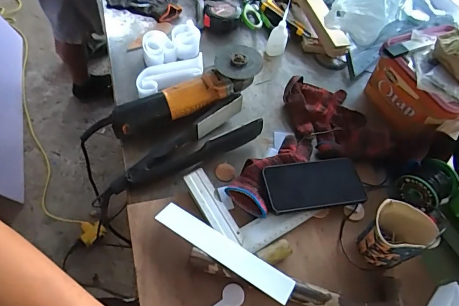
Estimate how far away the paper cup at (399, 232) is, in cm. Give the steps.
Endpoints: (417, 207), (377, 267)
True size ≈ 10.2 cm
Apparent size = sqrt((417 - 377)^2 + (267 - 207)^2) = 72 px
Focal length ≈ 360 px
Distance from the camera = focal length * true size / apparent size = 360 * 10.2 / 72 = 51.0 cm
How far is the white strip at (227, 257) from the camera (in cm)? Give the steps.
Endpoints: (161, 209), (291, 294)
True size ≈ 21.5 cm
Apparent size = sqrt((291 - 161)^2 + (294 - 209)^2) = 155 px
Distance from the camera = focal length * true size / apparent size = 360 * 21.5 / 155 = 49.9 cm
